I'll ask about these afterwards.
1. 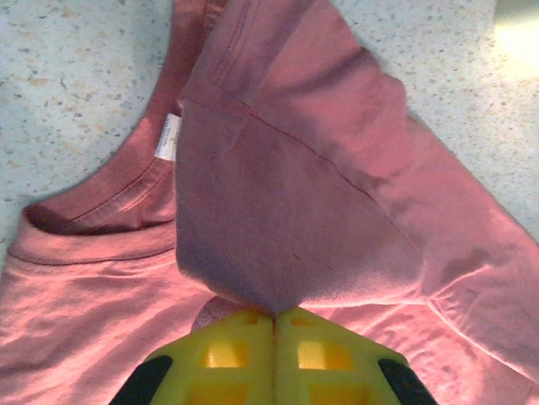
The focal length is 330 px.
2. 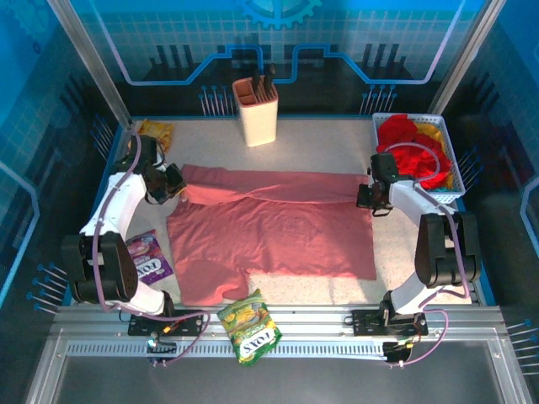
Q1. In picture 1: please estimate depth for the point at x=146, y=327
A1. 211 millimetres from the camera.

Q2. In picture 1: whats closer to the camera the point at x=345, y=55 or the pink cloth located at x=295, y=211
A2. The pink cloth located at x=295, y=211 is closer to the camera.

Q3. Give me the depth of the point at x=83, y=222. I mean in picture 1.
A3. 182 millimetres, roughly.

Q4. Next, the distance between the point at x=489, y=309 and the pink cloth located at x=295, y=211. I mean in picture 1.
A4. roughly 306 millimetres

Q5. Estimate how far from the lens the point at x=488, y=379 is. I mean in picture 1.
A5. Depth: 403 millimetres.

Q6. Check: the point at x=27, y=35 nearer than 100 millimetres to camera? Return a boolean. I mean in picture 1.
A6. false

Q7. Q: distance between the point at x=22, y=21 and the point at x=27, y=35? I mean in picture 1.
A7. 6 millimetres or so.

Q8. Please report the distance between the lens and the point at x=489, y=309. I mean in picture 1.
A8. Roughly 357 millimetres from the viewpoint.

